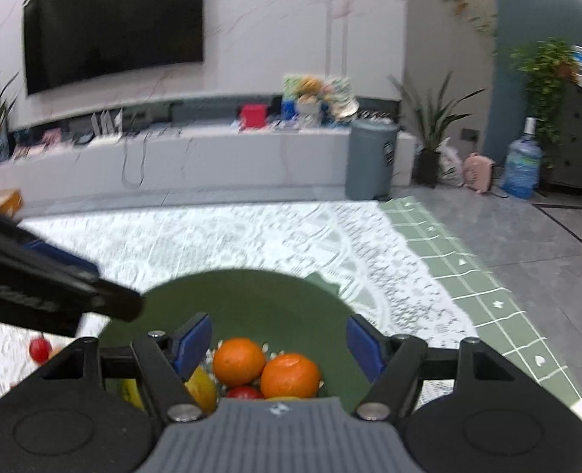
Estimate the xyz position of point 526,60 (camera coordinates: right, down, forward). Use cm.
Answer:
(176.2, -130.8, 163.4)

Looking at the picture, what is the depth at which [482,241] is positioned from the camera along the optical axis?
1330mm

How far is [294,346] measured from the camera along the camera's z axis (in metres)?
0.27

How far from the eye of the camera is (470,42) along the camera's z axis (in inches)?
64.77

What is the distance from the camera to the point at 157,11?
1.33 m

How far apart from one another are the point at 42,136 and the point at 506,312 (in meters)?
2.51

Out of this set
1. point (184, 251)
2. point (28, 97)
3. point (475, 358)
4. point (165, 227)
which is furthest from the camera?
point (28, 97)

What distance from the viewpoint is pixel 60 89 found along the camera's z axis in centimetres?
148.9

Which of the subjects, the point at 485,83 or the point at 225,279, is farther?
the point at 485,83

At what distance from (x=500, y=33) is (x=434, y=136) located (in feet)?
3.49

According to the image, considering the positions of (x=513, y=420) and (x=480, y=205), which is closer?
(x=513, y=420)

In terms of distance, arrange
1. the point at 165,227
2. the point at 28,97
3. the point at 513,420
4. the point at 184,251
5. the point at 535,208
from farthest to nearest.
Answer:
the point at 535,208
the point at 28,97
the point at 165,227
the point at 184,251
the point at 513,420

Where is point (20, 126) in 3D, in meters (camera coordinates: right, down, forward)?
(-1.871, -0.780, 1.546)

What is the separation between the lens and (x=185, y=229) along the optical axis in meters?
0.50

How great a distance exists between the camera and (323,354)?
0.25m

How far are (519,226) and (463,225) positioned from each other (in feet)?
1.37

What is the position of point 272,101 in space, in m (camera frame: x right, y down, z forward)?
(-0.108, -0.804, 1.797)

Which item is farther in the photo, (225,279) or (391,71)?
(391,71)

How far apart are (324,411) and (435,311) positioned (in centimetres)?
33.3

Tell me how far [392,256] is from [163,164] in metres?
1.50

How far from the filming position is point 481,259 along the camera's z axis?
120.2cm

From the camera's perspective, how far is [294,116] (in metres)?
1.80

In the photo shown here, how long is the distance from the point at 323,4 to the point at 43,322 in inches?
78.83
